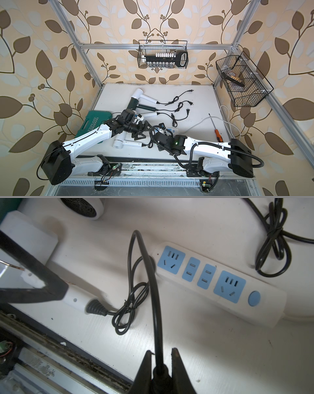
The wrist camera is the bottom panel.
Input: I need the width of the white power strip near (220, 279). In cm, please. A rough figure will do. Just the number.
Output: 5
